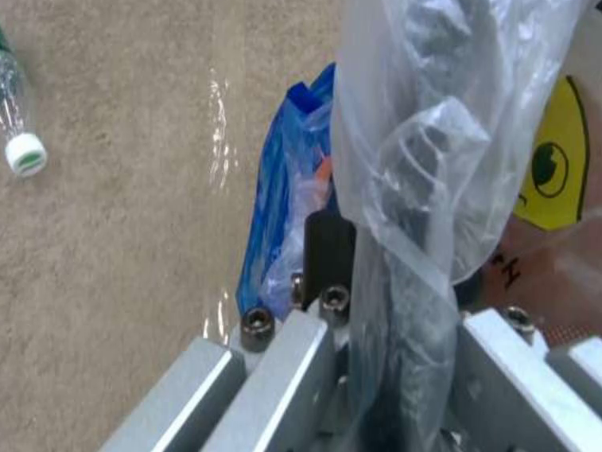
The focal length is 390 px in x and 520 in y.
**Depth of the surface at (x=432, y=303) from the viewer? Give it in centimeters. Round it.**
Approximately 8 centimeters.

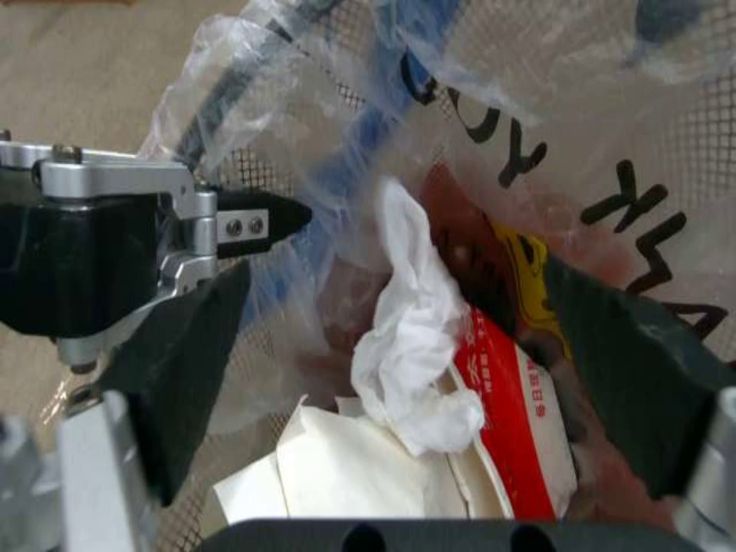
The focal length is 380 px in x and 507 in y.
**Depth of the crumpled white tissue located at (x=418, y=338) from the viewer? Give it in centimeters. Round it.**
Approximately 22 centimeters.

